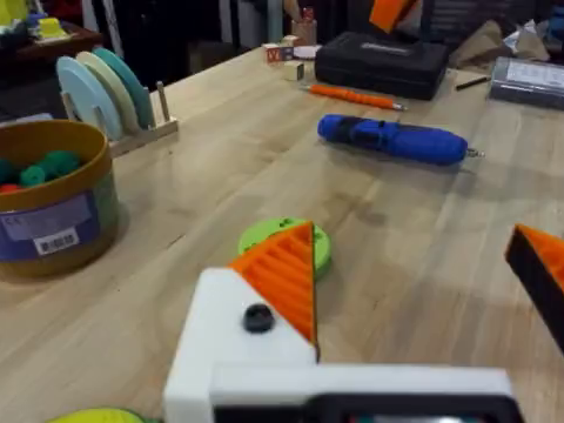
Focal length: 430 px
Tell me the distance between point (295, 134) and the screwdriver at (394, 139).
15.8cm
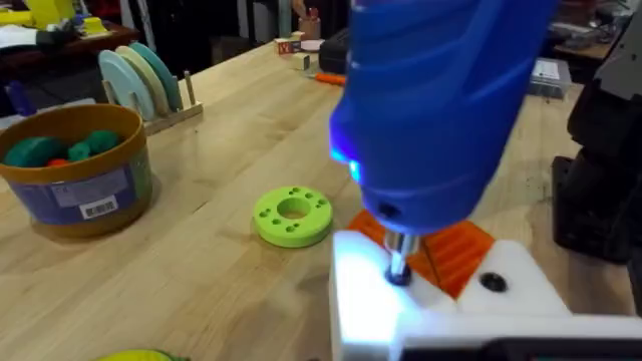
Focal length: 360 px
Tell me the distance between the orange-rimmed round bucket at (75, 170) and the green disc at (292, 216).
21.9cm
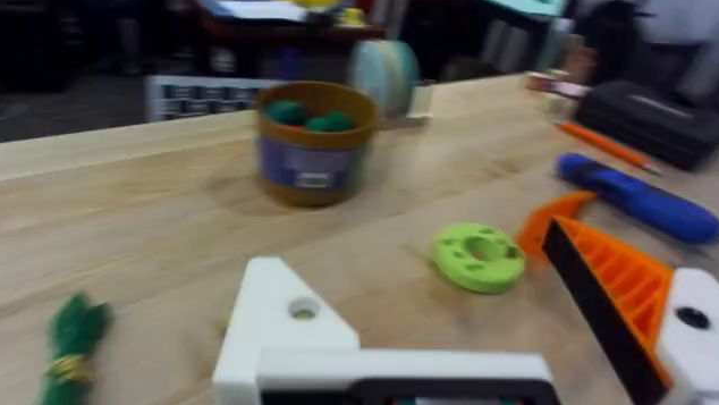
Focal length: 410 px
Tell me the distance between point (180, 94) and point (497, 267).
152.2cm
